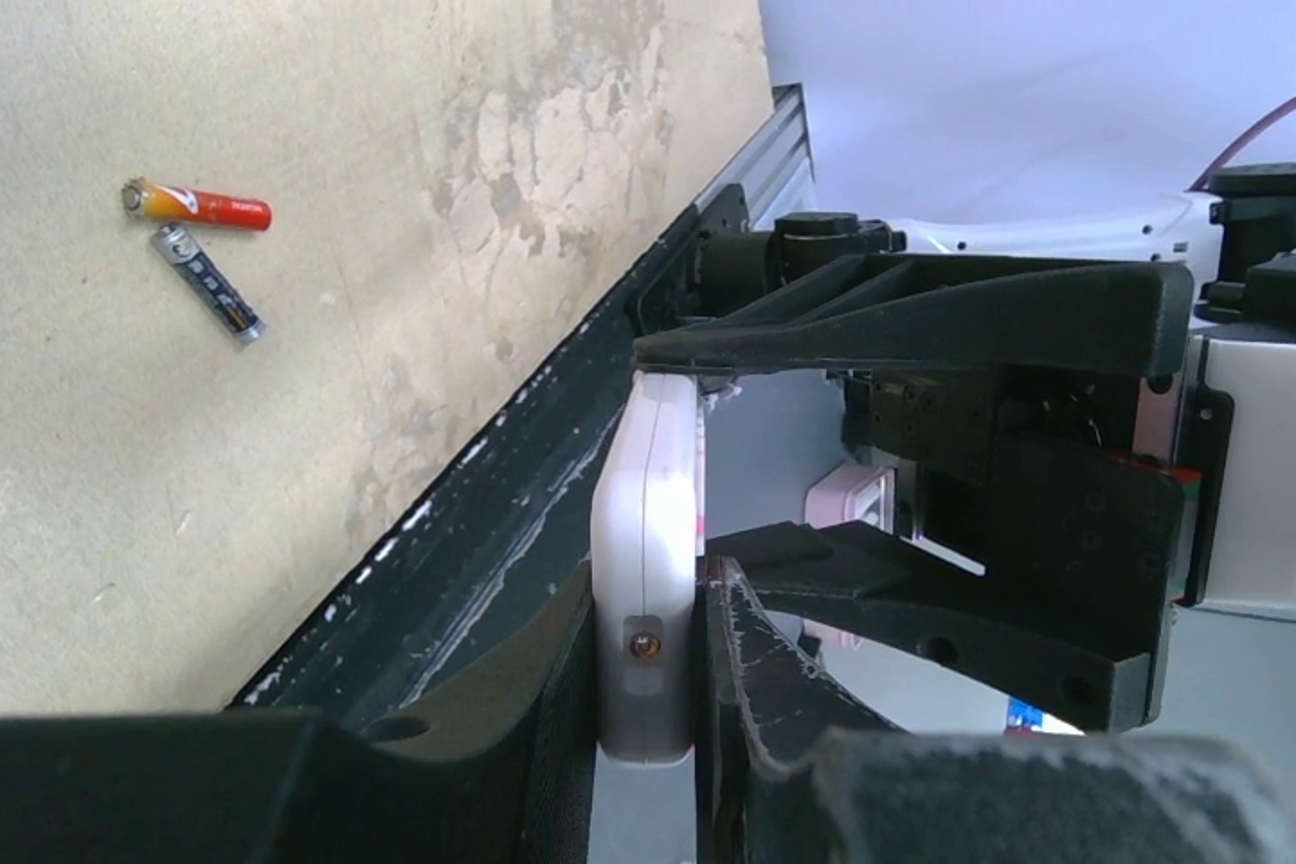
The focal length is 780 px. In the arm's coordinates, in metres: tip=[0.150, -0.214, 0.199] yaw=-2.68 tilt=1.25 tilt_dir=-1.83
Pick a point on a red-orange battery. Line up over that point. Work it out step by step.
Red-orange battery: pixel (153, 202)
Going straight down, the gripper lands at: (107, 500)
Error right in the picture ~ 0.008 m
Error up in the picture ~ 0.090 m
Picture right, in the arm's axes = (cos(yaw), sin(yaw)) = (cos(-2.68), sin(-2.68)) = (-0.895, -0.445)
Picture up, in the arm's axes = (-sin(yaw), cos(yaw)) = (0.445, -0.895)
Move = error right * picture right + error up * picture up = 0.008 * (-0.895, -0.445) + 0.090 * (0.445, -0.895) = (0.033, -0.084) m
Goal = tip + move = (0.150, -0.214) + (0.033, -0.084) = (0.183, -0.298) m
Length of the move = sqrt(0.033**2 + (-0.084)**2) = 0.090 m
Lined up to begin with (within 0.02 m)? 0.090 >= 0.02, so no
